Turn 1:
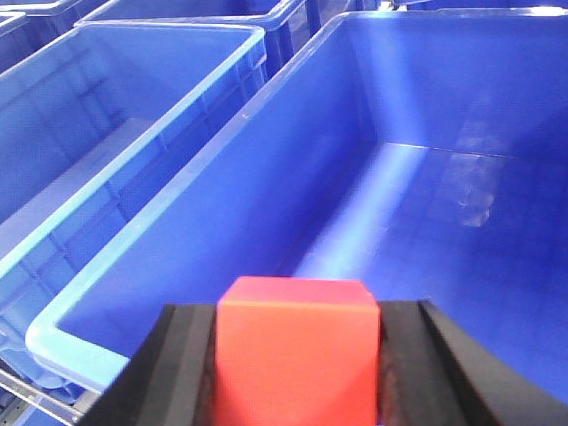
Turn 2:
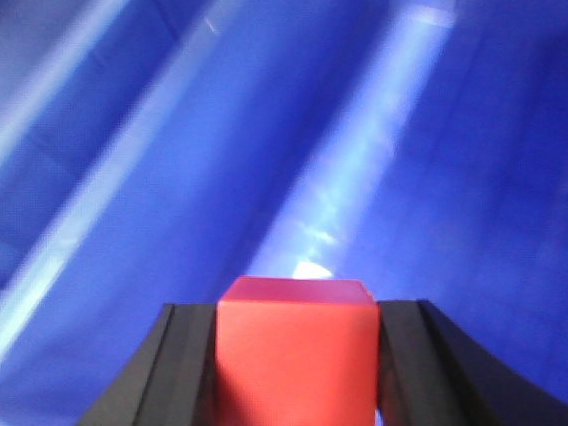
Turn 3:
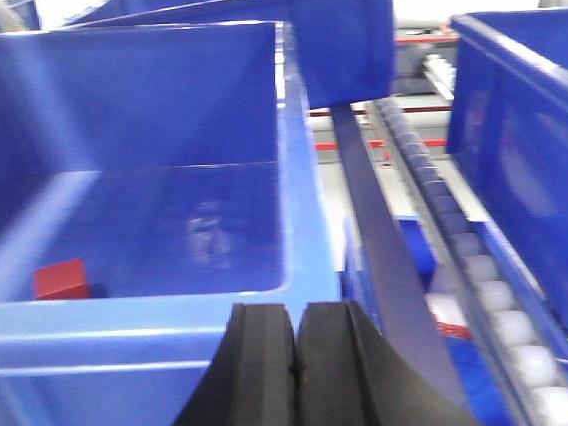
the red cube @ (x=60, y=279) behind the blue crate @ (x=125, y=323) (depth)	242 mm
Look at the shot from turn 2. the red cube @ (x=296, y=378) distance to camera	105 mm
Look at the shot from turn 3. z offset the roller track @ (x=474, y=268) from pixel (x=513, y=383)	93 mm
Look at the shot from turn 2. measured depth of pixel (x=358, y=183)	414 mm
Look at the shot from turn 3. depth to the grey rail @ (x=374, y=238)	462 mm
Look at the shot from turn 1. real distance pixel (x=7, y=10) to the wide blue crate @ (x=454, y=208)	845 mm
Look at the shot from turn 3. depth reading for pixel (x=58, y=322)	151 mm
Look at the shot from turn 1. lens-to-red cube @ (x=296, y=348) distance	103 mm
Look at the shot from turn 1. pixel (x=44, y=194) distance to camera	708 mm
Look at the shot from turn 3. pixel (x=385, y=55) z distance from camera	709 mm
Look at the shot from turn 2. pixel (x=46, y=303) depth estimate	246 mm
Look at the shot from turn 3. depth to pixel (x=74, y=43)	551 mm
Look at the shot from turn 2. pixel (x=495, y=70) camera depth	439 mm
